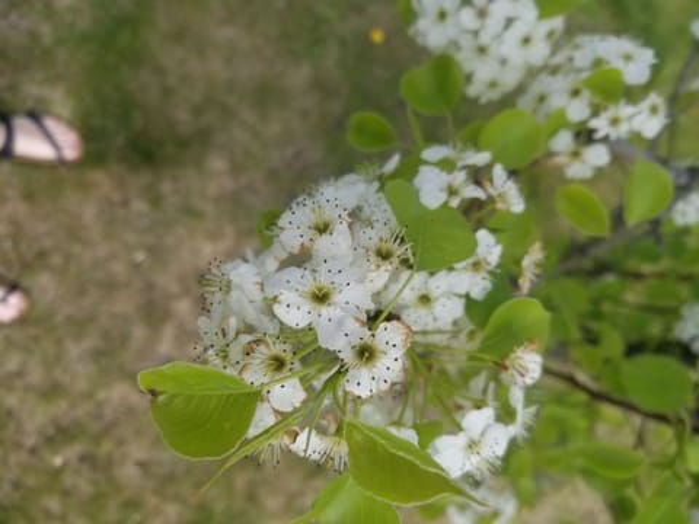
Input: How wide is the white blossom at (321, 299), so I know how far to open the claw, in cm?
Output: Around 2.3 centimeters across.
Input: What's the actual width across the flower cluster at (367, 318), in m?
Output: It's about 0.067 meters across.
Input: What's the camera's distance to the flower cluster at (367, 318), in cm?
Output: It's roughly 26.4 centimeters from the lens.
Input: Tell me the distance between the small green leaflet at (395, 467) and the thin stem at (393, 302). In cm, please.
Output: It comes to 4.0 centimeters.
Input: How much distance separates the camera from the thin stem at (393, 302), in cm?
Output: Around 25.2 centimeters.
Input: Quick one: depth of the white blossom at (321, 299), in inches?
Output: Roughly 9.8 inches from the viewpoint.
